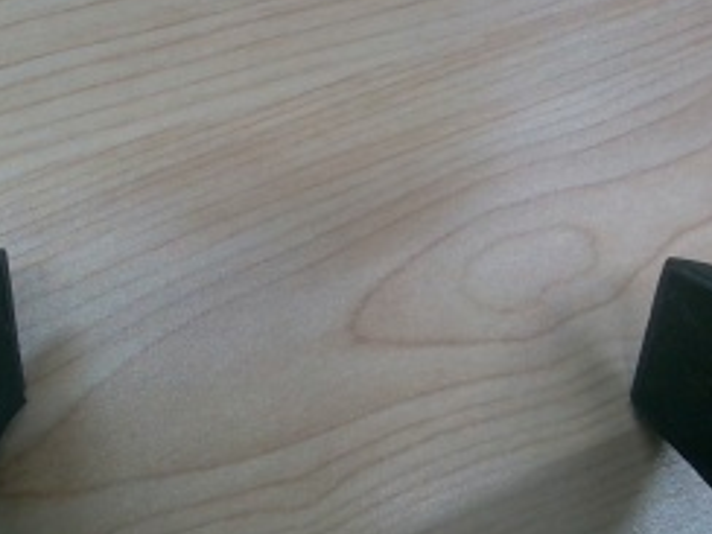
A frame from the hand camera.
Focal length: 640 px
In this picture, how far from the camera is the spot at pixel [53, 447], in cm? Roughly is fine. 9
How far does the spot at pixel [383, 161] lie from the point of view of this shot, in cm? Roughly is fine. 12
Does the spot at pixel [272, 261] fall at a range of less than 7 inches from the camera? Yes.
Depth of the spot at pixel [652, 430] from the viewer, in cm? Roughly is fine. 10
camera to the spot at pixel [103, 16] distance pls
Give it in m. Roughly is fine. 0.12
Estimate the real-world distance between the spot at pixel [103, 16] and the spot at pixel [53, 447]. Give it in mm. 85
